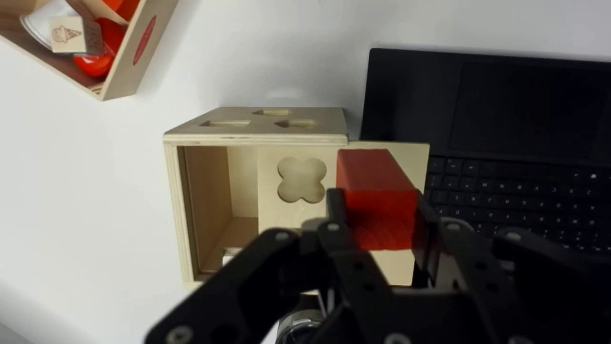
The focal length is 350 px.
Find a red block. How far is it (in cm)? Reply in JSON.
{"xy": [380, 191], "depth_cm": 14.8}
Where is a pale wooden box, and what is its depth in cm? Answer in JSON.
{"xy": [238, 189], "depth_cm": 41.7}
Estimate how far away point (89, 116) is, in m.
0.404
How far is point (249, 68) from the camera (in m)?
0.375
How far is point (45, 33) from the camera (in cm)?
32.7
